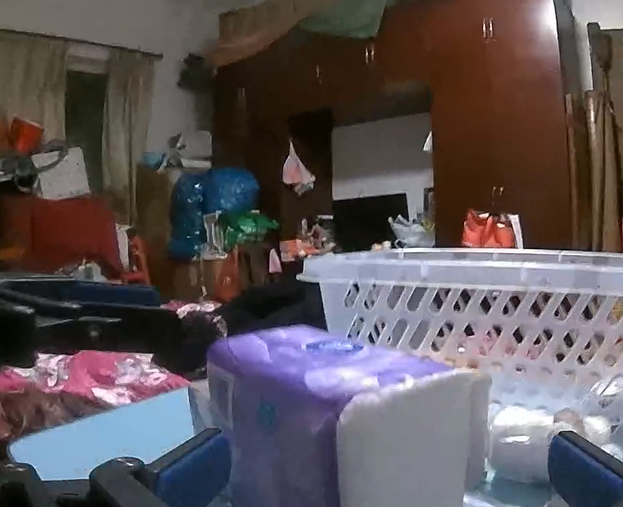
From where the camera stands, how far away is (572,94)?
238.6 cm

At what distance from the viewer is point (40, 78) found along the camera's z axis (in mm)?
3308

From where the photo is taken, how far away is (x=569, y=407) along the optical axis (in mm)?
281

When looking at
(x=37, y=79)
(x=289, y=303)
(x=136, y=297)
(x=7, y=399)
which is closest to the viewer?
(x=136, y=297)

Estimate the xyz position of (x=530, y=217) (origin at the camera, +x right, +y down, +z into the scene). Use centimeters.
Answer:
(112.0, -20.5, 242.5)

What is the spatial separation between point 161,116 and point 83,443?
412.0 cm

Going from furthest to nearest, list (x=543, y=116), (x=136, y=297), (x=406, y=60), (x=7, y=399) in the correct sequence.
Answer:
(x=406, y=60)
(x=543, y=116)
(x=7, y=399)
(x=136, y=297)

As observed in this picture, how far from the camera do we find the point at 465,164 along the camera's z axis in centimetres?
265.7

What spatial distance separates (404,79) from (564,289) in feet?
9.339

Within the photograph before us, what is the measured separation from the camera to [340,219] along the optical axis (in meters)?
3.531

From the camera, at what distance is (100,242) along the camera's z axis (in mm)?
3230

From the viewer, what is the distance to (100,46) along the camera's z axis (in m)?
3.670

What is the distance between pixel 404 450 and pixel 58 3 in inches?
173.19

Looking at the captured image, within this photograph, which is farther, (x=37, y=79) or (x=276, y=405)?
(x=37, y=79)

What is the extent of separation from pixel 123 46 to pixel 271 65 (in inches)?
54.34

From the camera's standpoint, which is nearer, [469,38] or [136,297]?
[136,297]

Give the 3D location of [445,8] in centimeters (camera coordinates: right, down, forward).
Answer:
(73.2, -147.5, 265.7)

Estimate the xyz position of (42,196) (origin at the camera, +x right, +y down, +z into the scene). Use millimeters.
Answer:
(-1746, -408, 2907)

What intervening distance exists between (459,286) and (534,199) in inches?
93.57

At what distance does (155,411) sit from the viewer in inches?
16.85

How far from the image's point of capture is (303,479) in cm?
16.3

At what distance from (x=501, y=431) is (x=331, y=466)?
0.494ft

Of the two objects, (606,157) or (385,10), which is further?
(385,10)
